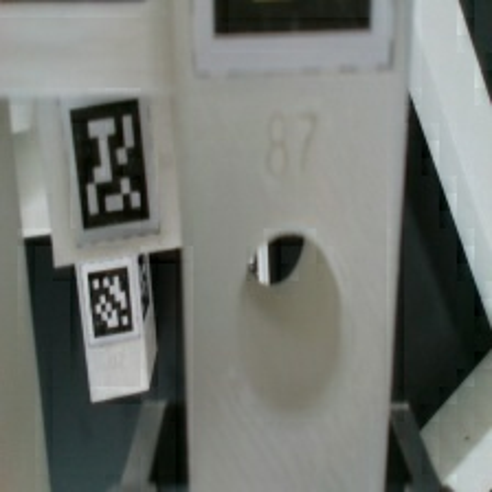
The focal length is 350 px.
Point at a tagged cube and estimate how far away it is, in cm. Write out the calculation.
Position in the image: (115, 295)
Edges: (85, 332), (154, 324)
Size in pixels = sqrt((154 - 85)^2 + (332 - 324)^2) = 69 px
Physical size: about 3.9 cm
Depth = focal length * physical size / size in pixels = 350 * 3.9 / 69 = 19.8 cm
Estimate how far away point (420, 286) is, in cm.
21.2
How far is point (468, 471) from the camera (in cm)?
20.4
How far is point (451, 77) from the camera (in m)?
0.170
